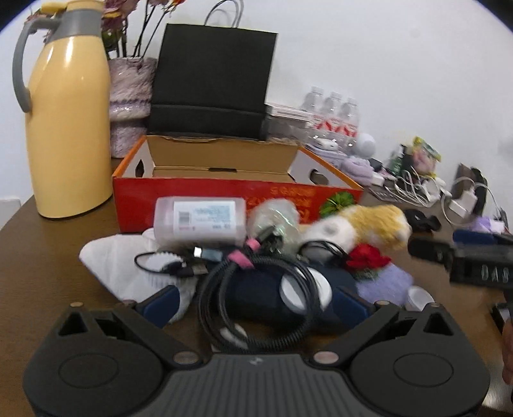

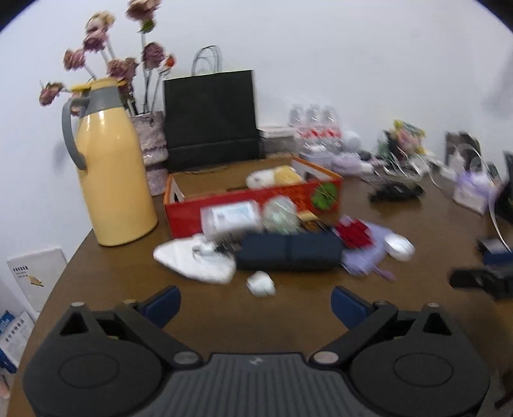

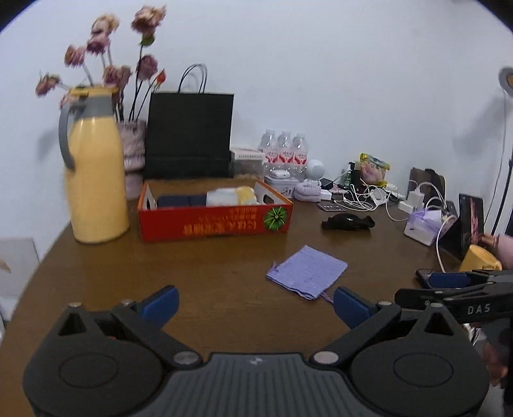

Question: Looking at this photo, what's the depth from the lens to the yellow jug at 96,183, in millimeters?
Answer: About 366 mm

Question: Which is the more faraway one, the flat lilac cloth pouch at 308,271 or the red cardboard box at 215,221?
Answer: The red cardboard box

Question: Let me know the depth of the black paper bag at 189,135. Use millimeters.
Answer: About 627 mm

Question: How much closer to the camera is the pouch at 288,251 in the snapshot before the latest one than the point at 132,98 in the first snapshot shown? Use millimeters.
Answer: 99 mm

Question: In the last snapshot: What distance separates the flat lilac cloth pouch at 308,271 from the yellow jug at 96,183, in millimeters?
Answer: About 419 mm

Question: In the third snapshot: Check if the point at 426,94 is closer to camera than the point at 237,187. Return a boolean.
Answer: False

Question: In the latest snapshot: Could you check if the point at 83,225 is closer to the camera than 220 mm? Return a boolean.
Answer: False

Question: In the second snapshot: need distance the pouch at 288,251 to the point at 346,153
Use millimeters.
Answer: About 634 mm

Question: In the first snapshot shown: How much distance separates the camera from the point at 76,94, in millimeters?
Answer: About 186 mm

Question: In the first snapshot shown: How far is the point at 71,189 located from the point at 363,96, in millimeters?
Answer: About 765 mm

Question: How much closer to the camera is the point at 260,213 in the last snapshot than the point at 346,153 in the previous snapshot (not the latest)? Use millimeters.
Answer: 284 mm

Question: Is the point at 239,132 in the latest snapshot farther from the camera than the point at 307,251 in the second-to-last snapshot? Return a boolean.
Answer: True

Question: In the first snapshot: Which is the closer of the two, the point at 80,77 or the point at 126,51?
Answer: The point at 80,77

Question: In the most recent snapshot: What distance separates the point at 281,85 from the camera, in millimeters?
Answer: About 735 mm

